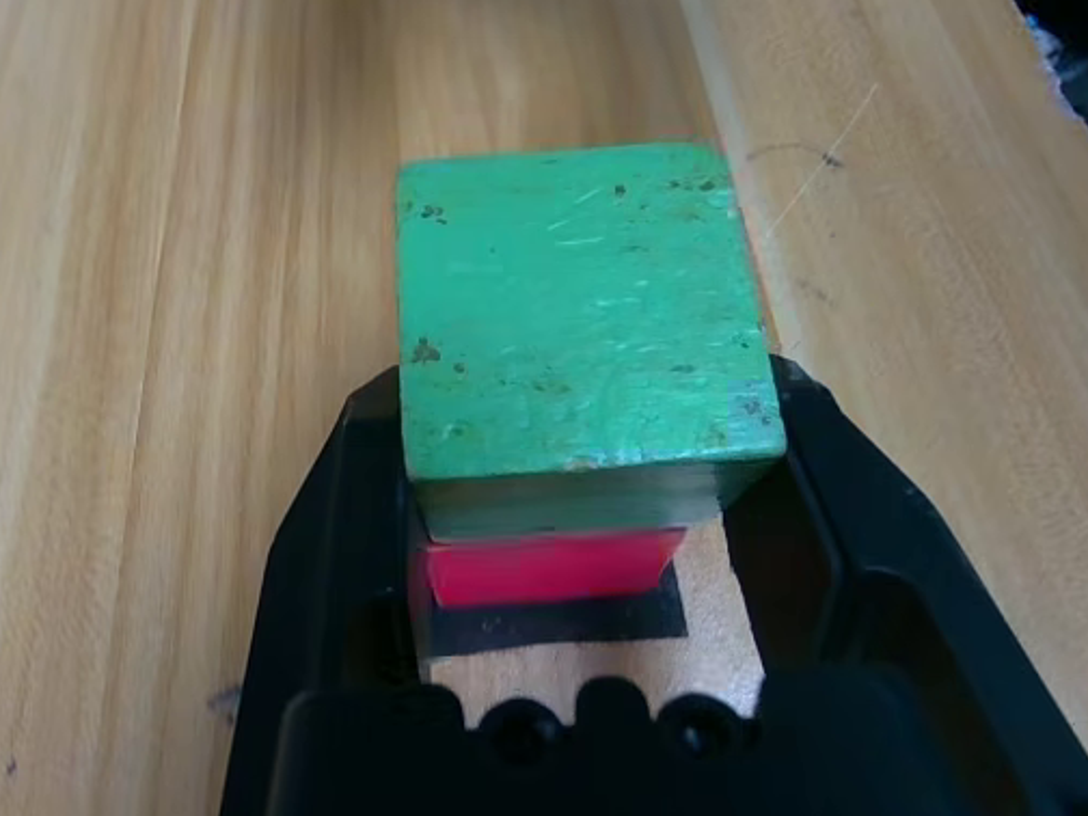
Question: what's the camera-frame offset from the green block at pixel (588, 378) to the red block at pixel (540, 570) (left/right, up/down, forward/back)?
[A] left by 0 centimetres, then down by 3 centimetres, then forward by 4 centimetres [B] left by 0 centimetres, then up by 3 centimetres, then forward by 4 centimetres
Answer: A

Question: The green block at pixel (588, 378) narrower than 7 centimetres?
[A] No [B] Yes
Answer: B

